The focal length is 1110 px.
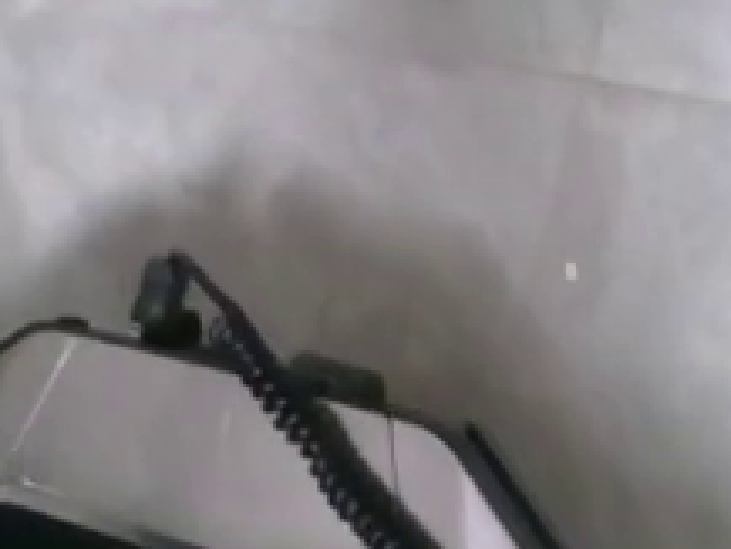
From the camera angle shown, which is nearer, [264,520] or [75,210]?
[264,520]

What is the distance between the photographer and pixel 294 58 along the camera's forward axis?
825 millimetres

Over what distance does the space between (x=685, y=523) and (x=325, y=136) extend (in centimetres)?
36.3

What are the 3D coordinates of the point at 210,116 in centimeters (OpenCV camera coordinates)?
(-11.8, -11.8, 84.0)

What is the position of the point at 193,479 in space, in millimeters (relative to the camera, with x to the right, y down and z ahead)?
(-84, 101, 534)

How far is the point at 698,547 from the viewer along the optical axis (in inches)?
28.01

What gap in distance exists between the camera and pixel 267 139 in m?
0.823

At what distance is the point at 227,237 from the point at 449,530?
37.5 centimetres

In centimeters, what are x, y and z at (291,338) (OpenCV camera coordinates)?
(-5.4, 4.7, 79.7)

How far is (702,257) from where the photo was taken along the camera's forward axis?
71.4 cm

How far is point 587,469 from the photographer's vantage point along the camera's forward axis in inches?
28.83

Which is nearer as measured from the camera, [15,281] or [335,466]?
[335,466]

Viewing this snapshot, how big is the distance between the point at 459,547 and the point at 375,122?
374 mm

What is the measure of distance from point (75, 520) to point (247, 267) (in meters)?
0.302

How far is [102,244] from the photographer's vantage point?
33.73 inches

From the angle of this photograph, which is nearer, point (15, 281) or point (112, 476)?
point (112, 476)

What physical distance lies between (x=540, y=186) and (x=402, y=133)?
10.7cm

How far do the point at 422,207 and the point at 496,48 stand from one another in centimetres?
12.0

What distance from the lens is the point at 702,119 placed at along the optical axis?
72.5 centimetres

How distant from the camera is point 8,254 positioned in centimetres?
88.4

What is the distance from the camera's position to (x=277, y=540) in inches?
20.47
